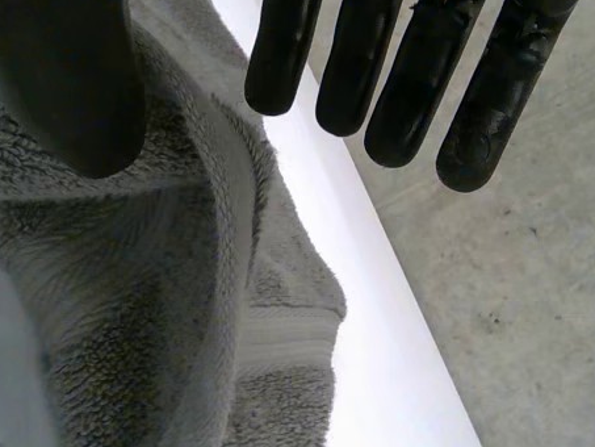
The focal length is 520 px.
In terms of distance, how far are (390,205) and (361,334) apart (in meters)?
0.33

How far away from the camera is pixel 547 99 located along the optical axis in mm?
656

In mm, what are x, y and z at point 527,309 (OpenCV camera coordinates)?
(266, 99, 599)

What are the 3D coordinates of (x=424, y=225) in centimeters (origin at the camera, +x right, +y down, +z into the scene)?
(17.1, 0.2, 69.3)

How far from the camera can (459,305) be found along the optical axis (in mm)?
641

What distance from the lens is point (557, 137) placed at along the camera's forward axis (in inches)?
25.02

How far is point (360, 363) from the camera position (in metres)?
0.40

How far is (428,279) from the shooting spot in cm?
67.0

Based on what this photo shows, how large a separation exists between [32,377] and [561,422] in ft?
1.82

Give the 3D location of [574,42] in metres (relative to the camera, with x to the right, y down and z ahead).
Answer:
(0.365, -0.238, 0.657)

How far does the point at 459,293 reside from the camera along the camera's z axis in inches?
25.39

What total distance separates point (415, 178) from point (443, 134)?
2.87 inches

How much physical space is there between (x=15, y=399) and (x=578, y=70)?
0.71 metres

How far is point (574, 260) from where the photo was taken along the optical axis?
58.7 cm

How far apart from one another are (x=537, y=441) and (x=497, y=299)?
0.16 m

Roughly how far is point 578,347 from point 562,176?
201 millimetres

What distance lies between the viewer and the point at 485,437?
58.3 cm

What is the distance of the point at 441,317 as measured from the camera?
2.122 feet
